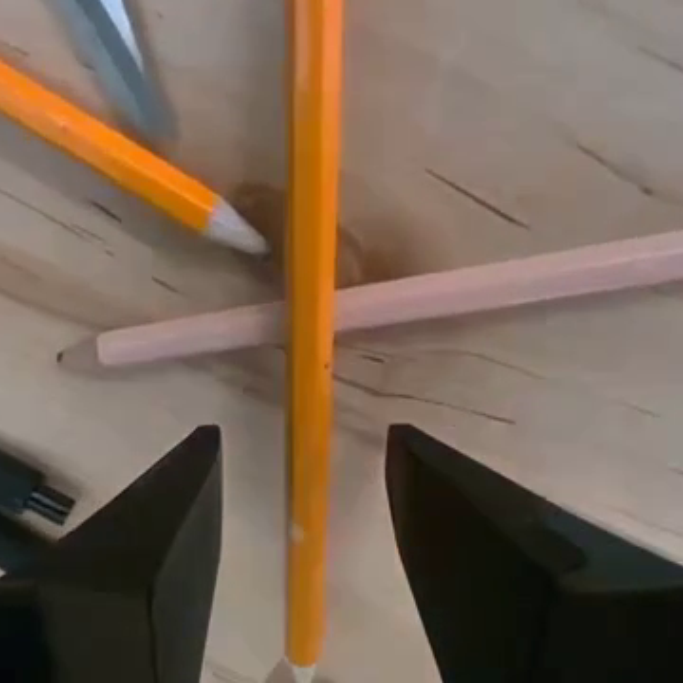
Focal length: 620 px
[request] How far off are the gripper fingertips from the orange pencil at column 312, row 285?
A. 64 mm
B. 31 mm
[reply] B
